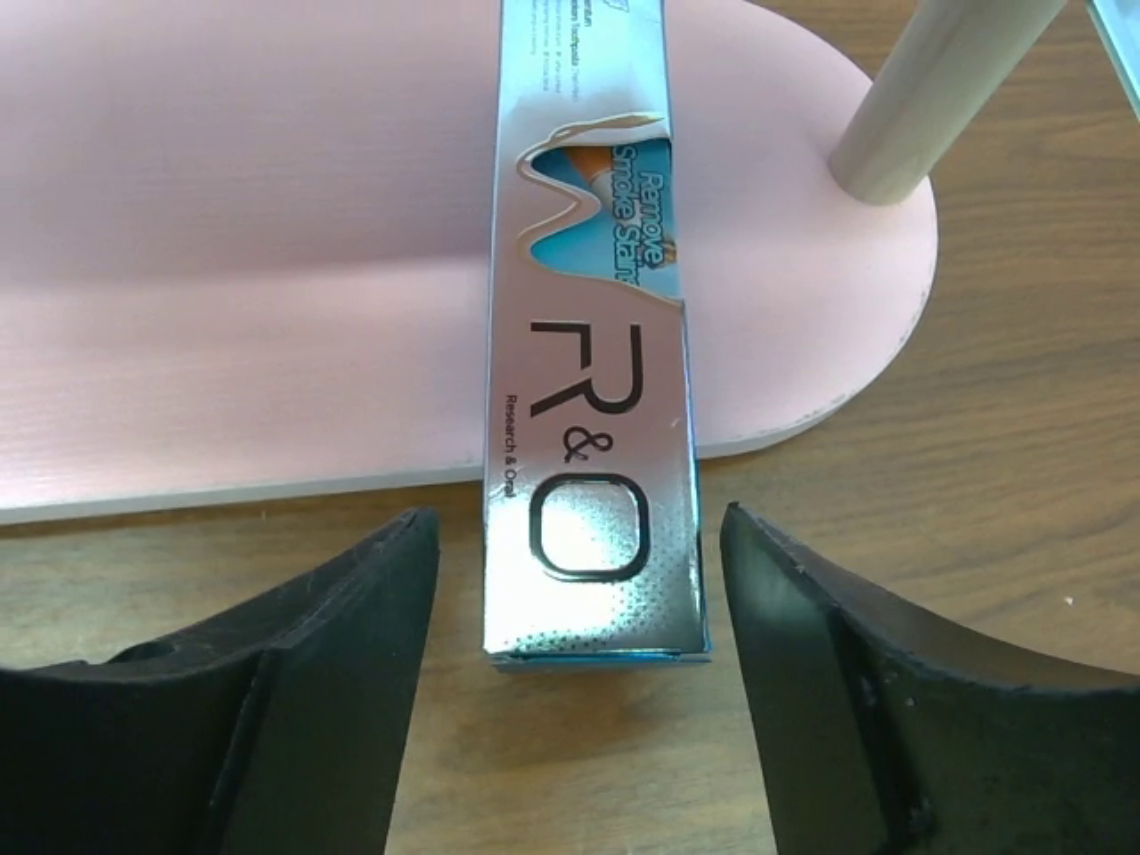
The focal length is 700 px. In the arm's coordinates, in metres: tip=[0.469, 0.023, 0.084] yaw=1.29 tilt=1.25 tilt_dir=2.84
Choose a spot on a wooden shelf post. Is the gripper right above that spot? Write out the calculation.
Wooden shelf post: at (925, 88)
Where the gripper would land: (577, 523)
Gap right in the image: about 0.094 m
Gap up in the image: about 0.118 m
Image right, in the arm's axes = (cos(yaw), sin(yaw)) = (cos(1.29), sin(1.29)) = (0.277, 0.961)
Image up, in the arm's axes = (-sin(yaw), cos(yaw)) = (-0.961, 0.277)
Move = gap right * image right + gap up * image up = 0.094 * (0.277, 0.961) + 0.118 * (-0.961, 0.277) = (-0.087, 0.123) m
New position = tip + move = (0.469, 0.023) + (-0.087, 0.123) = (0.382, 0.146) m
Length of the move = sqrt((-0.087)^2 + 0.123^2) = 0.151 m
Lined up (within 0.02 m)? 0.151 >= 0.02, so no
